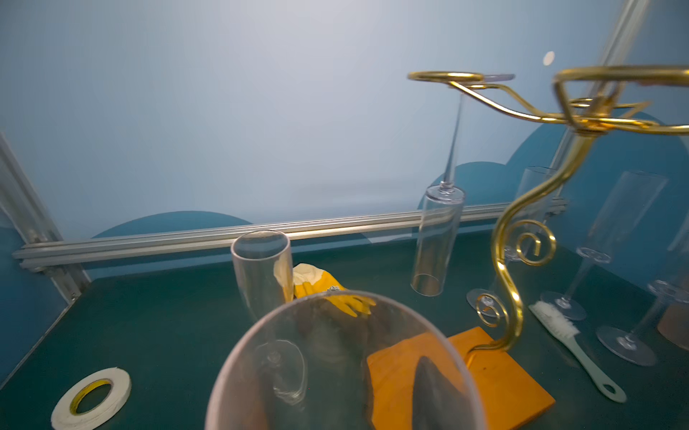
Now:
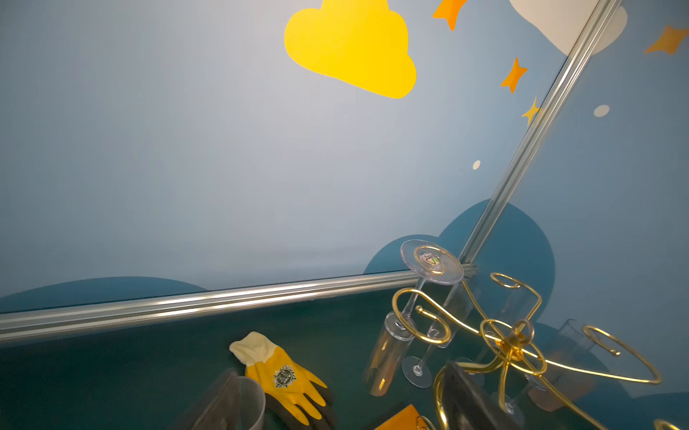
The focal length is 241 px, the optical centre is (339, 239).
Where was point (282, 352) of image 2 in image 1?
[329, 276]
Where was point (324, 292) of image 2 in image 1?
[375, 226]
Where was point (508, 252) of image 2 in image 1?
[613, 168]
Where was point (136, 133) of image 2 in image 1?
[181, 58]
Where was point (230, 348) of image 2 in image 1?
hidden
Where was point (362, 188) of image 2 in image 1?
[400, 102]
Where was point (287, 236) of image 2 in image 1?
[326, 164]
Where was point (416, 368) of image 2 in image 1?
[485, 298]
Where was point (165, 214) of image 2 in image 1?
[214, 141]
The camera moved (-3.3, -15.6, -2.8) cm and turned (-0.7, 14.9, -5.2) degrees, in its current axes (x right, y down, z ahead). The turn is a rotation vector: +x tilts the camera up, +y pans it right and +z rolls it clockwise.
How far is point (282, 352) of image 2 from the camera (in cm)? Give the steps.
In image 1: (329, 276)
Lens distortion: small, but non-square pixels can throw off triangulation
Depth ≈ 48.7 cm
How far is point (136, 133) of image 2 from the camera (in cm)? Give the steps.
In image 1: (181, 58)
Lens distortion: small, but non-square pixels can throw off triangulation
Depth ≈ 32.6 cm
